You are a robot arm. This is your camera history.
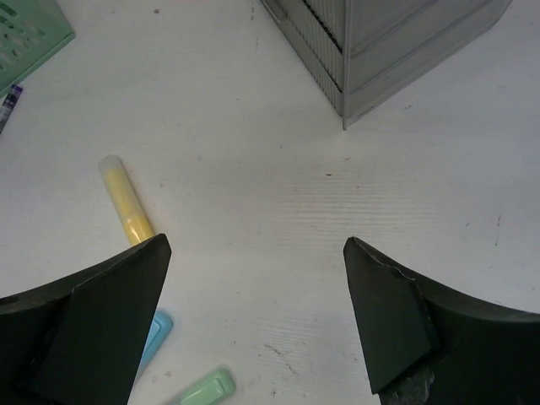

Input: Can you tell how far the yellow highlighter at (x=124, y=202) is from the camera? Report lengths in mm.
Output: about 322 mm
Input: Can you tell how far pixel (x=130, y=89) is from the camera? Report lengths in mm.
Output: about 355 mm
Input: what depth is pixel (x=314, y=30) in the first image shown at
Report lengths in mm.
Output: about 216 mm
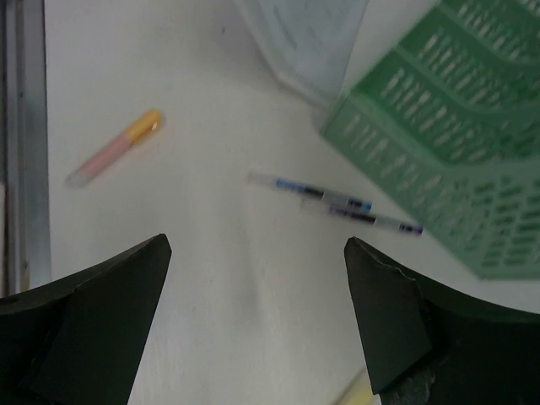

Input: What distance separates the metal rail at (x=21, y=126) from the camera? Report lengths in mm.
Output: about 354 mm
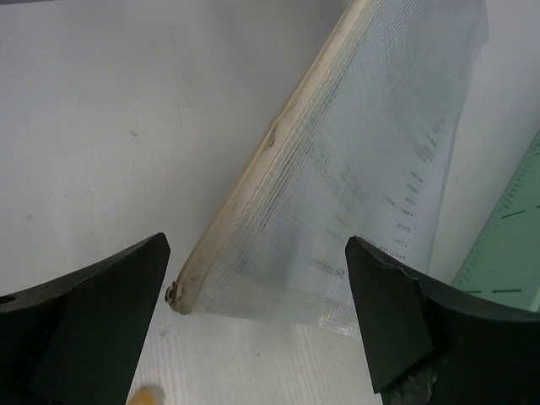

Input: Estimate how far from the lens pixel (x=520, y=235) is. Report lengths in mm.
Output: about 242 mm
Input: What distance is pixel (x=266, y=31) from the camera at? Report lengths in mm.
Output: about 326 mm
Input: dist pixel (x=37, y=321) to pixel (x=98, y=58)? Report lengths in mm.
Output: about 301 mm
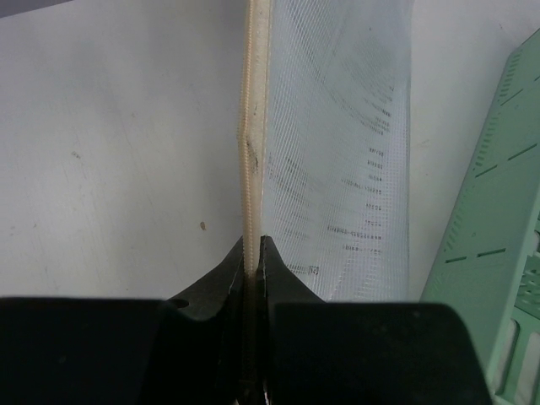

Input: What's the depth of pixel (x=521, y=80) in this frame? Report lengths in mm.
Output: about 281 mm
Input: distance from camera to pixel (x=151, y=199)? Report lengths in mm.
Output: about 255 mm
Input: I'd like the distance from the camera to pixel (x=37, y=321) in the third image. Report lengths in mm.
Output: about 67 mm
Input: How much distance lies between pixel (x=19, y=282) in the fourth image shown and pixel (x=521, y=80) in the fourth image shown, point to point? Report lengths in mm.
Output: about 427 mm
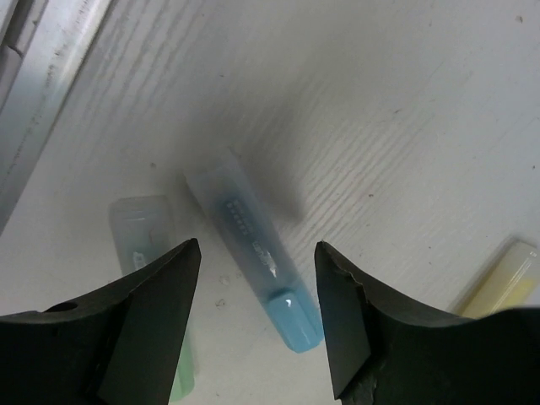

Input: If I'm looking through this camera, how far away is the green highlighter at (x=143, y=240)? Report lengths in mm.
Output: about 157 mm
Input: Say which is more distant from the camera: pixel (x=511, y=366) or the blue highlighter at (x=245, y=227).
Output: the blue highlighter at (x=245, y=227)
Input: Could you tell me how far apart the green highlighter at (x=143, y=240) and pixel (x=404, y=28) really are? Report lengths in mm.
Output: about 147 mm
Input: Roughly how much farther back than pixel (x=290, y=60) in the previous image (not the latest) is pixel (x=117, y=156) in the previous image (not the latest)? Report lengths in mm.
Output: about 64 mm
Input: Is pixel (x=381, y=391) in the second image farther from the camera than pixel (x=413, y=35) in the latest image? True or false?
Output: false
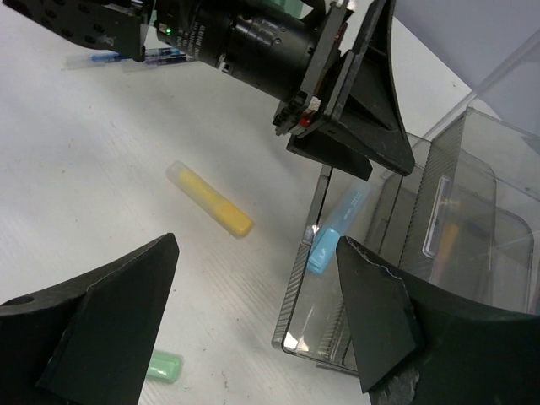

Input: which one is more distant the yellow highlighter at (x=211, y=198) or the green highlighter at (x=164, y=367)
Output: the yellow highlighter
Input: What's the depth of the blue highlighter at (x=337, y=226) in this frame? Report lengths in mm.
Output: about 338 mm
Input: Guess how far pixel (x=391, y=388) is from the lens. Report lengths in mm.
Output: about 85 mm
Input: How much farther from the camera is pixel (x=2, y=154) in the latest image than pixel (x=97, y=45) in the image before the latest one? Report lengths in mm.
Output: 239 mm
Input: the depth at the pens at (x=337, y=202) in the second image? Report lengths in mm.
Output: about 372 mm
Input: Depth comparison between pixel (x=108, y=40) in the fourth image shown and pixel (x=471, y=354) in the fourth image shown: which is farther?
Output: pixel (x=108, y=40) in the fourth image shown
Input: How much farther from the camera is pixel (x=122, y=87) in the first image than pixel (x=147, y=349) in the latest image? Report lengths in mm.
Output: 242 mm
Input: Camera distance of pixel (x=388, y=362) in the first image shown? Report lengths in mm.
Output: about 96 mm
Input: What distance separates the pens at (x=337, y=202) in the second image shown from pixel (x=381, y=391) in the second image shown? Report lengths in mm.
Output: about 280 mm
